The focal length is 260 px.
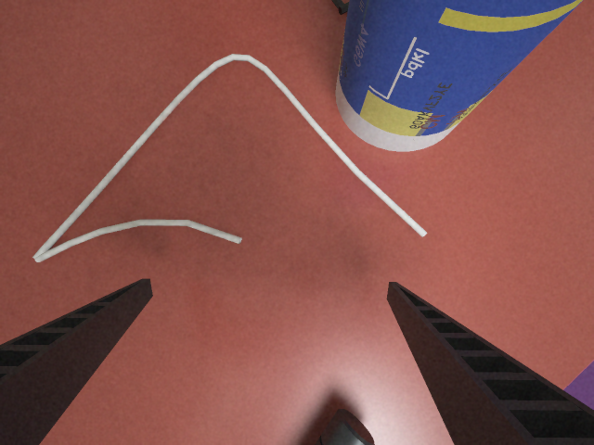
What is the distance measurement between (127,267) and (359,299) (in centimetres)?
11.1

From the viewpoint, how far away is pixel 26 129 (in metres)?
0.142

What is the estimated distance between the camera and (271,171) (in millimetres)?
133

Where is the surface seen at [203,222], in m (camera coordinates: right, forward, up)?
(-0.046, 0.128, 0.000)

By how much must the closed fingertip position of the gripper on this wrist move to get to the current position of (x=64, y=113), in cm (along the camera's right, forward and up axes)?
(-11.8, 4.1, 8.7)

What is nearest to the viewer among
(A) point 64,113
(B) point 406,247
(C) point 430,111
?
(C) point 430,111

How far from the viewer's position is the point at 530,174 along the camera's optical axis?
0.128 meters

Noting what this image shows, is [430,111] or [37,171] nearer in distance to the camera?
[430,111]

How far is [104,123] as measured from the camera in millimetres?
142

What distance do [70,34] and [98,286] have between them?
5.94 inches

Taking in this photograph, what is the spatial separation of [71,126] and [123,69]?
0.043 metres

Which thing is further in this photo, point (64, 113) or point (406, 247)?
point (64, 113)

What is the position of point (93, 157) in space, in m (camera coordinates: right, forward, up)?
(-0.108, 0.138, 0.035)

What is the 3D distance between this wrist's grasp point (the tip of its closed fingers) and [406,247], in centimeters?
6.7

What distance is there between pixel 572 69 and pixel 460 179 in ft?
0.296

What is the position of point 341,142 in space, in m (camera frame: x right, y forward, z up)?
(0.023, 0.135, 0.042)

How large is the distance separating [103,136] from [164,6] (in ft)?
0.293

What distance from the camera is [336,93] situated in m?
0.137

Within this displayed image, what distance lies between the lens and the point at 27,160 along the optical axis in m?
0.139

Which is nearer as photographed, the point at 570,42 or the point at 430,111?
the point at 430,111

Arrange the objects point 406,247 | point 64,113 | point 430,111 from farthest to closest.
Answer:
1. point 64,113
2. point 406,247
3. point 430,111

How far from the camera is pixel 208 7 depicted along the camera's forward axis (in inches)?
6.11

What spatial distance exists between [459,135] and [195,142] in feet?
0.450

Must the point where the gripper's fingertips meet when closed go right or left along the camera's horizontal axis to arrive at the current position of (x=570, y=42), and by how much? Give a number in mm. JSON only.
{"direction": "right", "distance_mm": 160}

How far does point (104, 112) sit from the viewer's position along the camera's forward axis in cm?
14.3

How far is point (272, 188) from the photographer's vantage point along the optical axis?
0.131m
